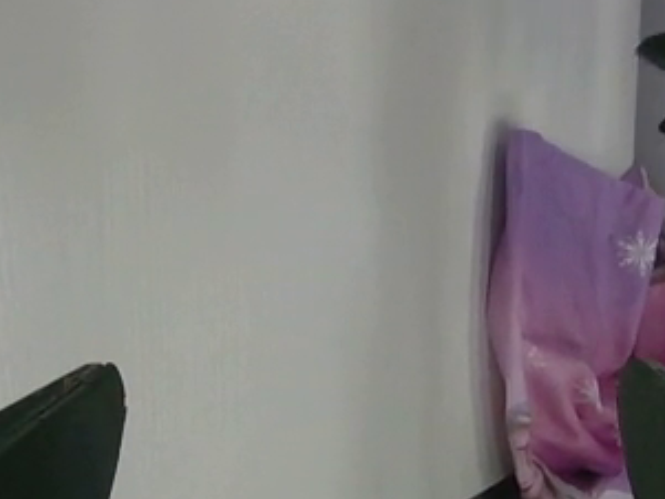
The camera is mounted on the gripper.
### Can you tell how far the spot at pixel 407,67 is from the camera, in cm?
54.6 cm, roughly.

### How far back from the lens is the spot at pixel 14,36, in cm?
That's 35.2 cm.

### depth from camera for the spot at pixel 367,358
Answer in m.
0.540 m.

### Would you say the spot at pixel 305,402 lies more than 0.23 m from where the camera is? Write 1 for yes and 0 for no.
1

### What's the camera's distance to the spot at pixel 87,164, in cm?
38.1 cm from the camera.

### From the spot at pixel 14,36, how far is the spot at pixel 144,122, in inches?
Approximately 2.8 in.

